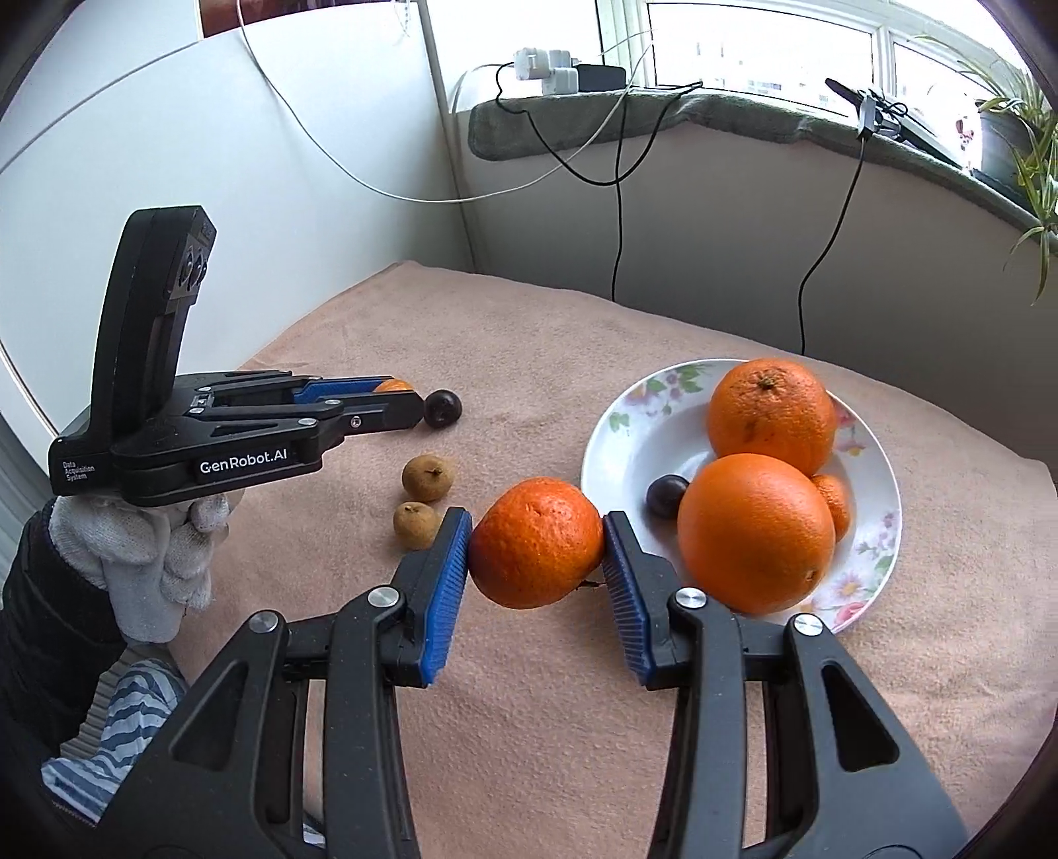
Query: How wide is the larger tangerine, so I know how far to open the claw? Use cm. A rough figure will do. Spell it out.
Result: Four centimetres.
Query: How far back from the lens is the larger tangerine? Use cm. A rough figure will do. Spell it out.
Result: Ten centimetres.
